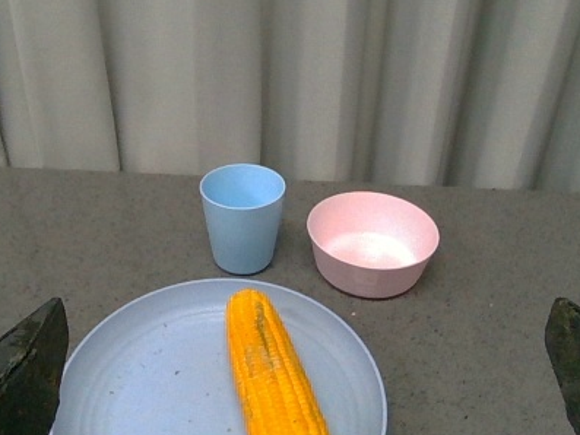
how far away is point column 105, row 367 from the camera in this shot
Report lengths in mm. 434 millimeters
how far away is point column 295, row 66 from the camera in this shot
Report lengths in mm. 650 millimeters
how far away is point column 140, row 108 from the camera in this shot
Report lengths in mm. 669 millimeters
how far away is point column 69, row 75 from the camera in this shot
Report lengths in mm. 620 millimeters
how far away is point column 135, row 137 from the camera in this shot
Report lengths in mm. 693 millimeters
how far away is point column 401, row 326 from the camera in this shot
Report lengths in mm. 510 millimeters
